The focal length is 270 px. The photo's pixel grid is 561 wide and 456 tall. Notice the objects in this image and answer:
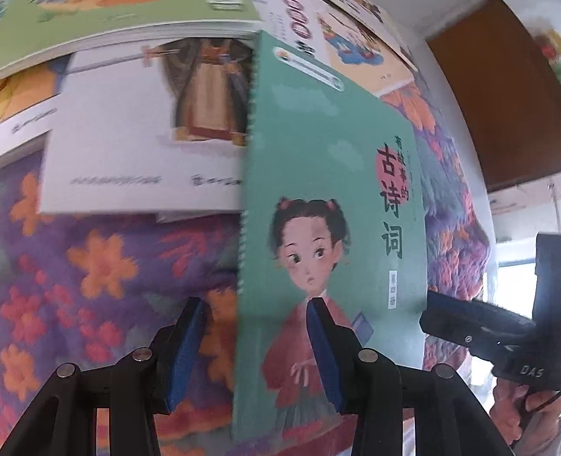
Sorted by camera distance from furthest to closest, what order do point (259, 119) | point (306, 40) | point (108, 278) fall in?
point (306, 40)
point (259, 119)
point (108, 278)

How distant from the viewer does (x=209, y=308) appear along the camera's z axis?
11.6cm

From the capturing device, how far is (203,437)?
10.2cm

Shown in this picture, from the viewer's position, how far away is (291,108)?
135mm

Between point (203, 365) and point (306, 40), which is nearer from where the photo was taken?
point (203, 365)

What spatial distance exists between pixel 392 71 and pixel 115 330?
32.1 centimetres

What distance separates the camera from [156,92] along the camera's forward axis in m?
0.10

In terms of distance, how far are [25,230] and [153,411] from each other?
3.86 inches

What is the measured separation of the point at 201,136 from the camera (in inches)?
4.27

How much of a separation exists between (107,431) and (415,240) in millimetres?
240

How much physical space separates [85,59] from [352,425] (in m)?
0.27

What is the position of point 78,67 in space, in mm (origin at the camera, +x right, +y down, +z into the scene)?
(-93, -78, 82)

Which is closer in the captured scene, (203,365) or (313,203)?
(203,365)

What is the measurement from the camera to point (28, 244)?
8.0cm

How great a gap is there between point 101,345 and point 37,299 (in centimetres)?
3.7

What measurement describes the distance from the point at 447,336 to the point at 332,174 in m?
0.14

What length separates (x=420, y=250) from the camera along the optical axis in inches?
7.83

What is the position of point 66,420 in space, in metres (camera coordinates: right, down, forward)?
(-0.053, 0.049, 0.038)

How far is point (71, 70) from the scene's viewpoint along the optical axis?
80mm

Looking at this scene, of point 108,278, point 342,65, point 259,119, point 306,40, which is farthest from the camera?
point 342,65

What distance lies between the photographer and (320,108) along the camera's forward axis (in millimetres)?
149

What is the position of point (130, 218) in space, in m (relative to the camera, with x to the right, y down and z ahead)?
(-0.066, -0.005, 0.105)

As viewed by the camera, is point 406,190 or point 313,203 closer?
point 313,203
